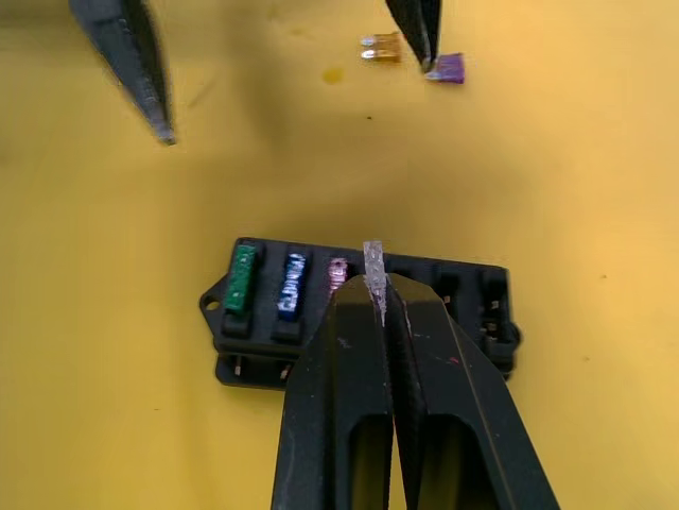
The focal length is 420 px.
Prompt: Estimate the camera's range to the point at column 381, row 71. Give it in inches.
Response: Maybe 7.9 in.

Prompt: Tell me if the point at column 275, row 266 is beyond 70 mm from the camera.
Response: Yes.

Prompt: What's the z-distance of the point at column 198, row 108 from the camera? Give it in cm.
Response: About 17.8 cm.

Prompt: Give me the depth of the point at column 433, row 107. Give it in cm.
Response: The depth is 19.3 cm.

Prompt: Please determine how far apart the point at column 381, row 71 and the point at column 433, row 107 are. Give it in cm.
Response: I'd say 3.2 cm.

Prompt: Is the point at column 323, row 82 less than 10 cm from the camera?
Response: No.

